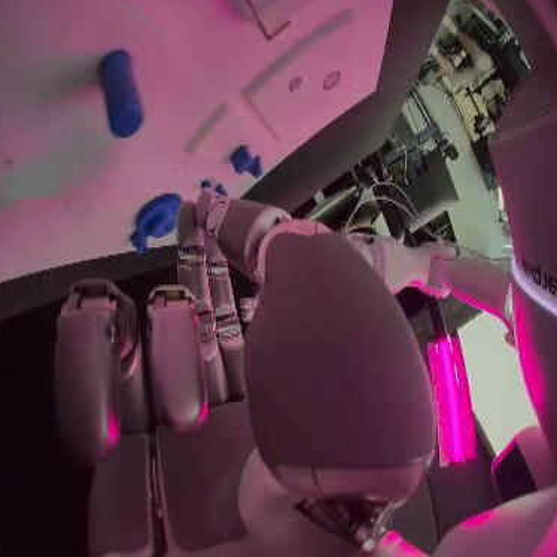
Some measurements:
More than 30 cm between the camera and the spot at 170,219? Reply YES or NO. NO.
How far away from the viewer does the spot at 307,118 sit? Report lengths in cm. Around 22.8 cm.
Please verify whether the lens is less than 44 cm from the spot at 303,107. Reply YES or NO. YES.
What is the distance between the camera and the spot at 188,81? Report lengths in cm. Around 10.3 cm.
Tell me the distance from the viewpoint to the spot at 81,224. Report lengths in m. Around 0.123 m.
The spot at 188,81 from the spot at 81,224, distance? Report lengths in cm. Around 13.9 cm.
